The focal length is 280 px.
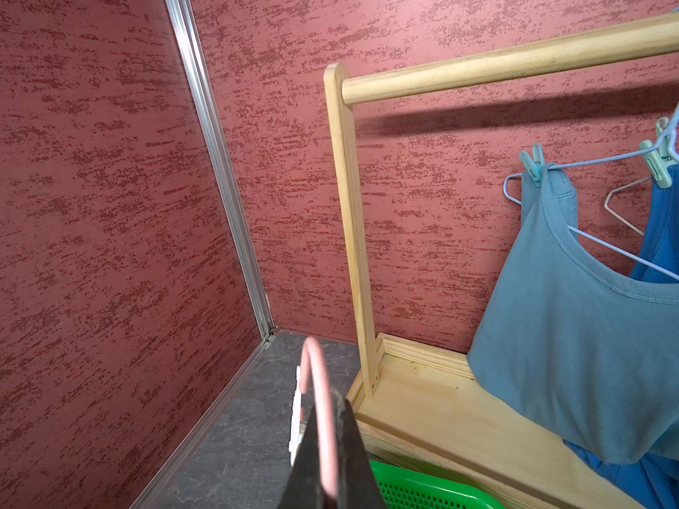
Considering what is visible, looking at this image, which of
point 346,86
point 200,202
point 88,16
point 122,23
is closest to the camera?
point 346,86

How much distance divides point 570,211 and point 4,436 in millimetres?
817

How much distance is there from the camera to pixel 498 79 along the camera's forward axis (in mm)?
306

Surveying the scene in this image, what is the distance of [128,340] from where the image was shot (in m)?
0.516

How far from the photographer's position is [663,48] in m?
0.252

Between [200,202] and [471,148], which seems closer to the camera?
[471,148]

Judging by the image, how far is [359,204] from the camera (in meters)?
0.459

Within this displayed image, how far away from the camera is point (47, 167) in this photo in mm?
395

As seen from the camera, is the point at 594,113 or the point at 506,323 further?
the point at 506,323

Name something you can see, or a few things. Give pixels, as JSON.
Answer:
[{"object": "white clothespin", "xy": [295, 423]}]

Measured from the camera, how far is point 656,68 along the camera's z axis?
376 mm

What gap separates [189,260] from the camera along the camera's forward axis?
0.625 m

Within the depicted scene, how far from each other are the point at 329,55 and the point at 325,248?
370mm

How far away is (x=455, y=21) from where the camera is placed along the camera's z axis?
0.424 meters

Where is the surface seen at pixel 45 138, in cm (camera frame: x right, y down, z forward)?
(-42.0, -15.5, 39.1)

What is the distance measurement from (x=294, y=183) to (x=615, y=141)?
1.792 feet

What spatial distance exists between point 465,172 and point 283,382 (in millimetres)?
581

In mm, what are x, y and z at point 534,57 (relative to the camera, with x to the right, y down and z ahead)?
(190, -180, 284)
